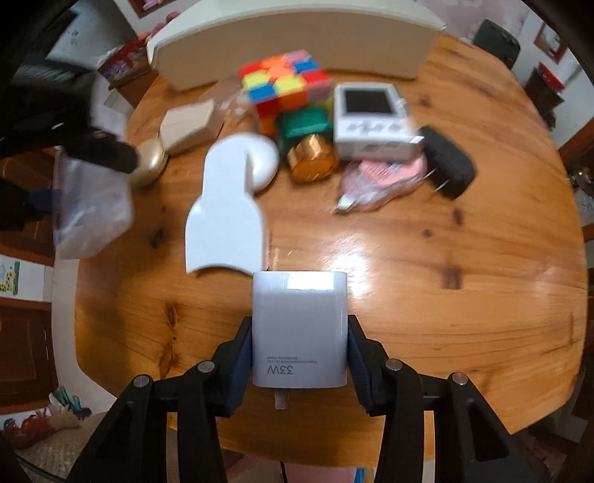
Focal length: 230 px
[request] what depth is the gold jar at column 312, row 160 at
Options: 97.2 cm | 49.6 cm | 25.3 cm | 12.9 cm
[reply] 12.9 cm
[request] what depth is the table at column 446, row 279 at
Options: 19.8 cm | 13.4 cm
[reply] 13.4 cm
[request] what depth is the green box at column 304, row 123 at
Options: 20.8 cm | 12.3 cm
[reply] 12.3 cm
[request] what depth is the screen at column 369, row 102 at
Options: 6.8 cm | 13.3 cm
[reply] 13.3 cm
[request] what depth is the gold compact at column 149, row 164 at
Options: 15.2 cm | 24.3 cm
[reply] 15.2 cm
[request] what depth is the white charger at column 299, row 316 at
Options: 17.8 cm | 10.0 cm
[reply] 10.0 cm
